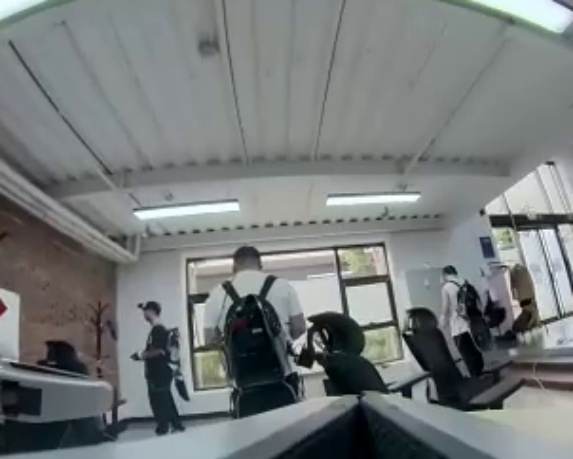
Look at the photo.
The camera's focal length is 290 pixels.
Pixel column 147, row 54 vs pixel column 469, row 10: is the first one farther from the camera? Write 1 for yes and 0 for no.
1
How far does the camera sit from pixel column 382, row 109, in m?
2.42 m.
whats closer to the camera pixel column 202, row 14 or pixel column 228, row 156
Pixel column 202, row 14.
